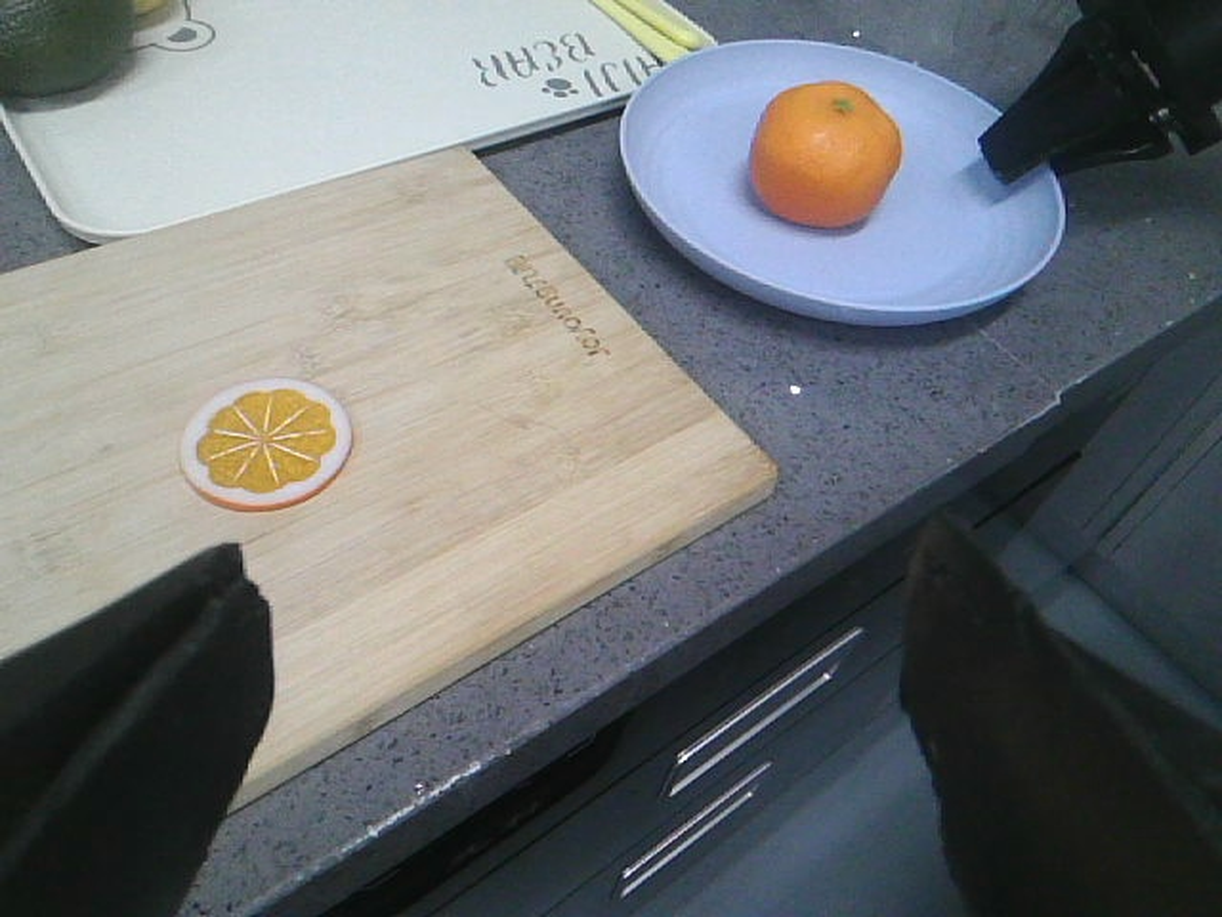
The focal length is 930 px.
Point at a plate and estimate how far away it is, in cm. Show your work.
Position in the image: (951, 239)
Edge pixels: (620, 135), (1060, 232)
Span in the image = √((1060 − 620)² + (232 − 135)²) = 451 px
Real span ≈ 22.2 cm
Depth = focal length × real span ÷ span in the image = 930 × 22.2 ÷ 451 = 45.8 cm
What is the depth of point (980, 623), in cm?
9.0
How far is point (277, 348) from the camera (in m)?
0.368
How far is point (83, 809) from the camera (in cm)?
6.8
